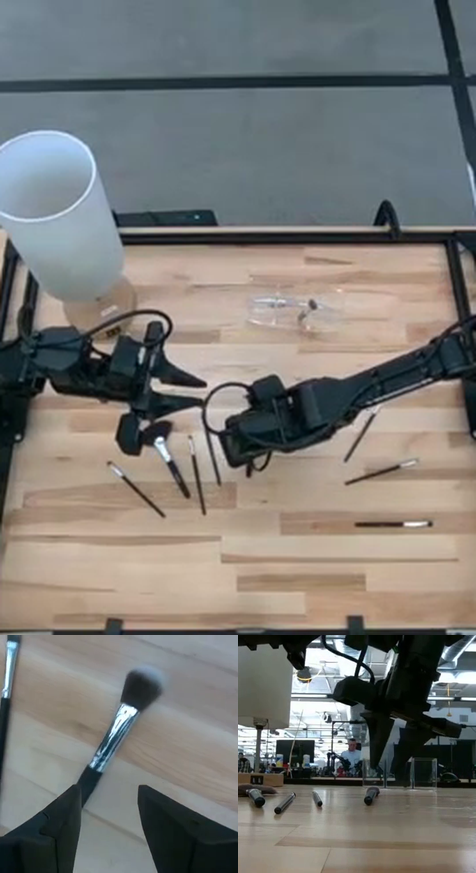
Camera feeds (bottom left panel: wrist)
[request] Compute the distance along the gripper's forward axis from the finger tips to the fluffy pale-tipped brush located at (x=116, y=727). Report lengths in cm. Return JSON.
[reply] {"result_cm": 4.2}
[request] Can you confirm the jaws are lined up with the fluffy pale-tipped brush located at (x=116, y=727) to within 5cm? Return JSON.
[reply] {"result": true}
